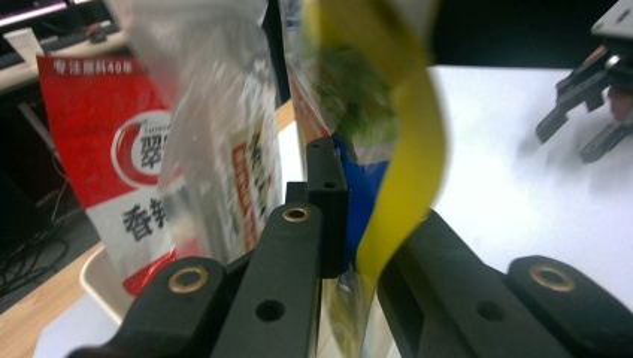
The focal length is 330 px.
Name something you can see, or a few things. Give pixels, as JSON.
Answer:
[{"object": "yellow pouch", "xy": [418, 112]}]

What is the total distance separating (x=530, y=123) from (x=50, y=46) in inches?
63.47

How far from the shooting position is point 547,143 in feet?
1.35

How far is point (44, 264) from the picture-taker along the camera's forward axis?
1.37m

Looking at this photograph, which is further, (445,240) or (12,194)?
(12,194)

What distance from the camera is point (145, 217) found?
10.35 inches

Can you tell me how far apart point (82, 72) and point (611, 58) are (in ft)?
1.63

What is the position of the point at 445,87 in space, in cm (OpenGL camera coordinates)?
(23.4, 16.7, -58.5)

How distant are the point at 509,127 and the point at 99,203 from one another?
48.7 cm

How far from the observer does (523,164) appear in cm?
38.6

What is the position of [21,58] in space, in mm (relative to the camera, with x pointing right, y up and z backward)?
(-1018, 416, -1112)

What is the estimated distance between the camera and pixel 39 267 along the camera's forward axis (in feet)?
4.48

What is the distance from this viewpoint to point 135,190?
0.26m

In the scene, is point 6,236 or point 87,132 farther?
point 6,236

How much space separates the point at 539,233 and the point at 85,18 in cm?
191.5

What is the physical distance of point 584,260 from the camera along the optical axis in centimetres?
28.0

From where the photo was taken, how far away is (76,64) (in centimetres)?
21.4

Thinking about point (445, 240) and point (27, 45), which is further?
point (27, 45)
